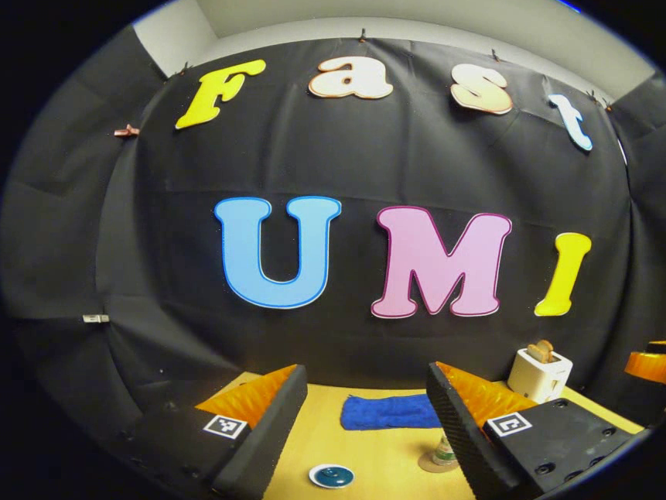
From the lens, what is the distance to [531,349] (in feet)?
1.653

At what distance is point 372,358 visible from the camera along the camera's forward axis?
2.060 feet

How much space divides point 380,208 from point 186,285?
62.0 cm

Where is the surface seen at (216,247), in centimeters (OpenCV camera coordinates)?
(-32.2, -1.0, 63.2)

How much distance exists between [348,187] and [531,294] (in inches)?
23.38

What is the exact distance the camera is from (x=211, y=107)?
0.627 metres

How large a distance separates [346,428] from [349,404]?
0.366ft

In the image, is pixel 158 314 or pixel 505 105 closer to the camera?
pixel 505 105

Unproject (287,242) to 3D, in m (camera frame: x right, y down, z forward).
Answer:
(-0.114, -0.021, 0.609)

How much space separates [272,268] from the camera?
62.0cm

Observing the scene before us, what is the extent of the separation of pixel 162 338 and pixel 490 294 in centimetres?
102.7

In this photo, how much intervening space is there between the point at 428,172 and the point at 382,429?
2.465ft

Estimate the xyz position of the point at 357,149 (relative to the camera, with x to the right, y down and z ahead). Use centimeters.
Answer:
(5.7, -28.9, 57.9)

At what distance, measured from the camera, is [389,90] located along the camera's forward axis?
0.567 m

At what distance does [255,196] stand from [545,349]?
3.121ft

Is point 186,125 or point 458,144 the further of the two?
point 186,125

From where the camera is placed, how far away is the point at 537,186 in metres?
0.480

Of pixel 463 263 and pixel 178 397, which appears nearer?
pixel 463 263

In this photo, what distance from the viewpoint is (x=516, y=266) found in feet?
1.706

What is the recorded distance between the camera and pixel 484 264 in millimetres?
538

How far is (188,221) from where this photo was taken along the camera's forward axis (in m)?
0.638
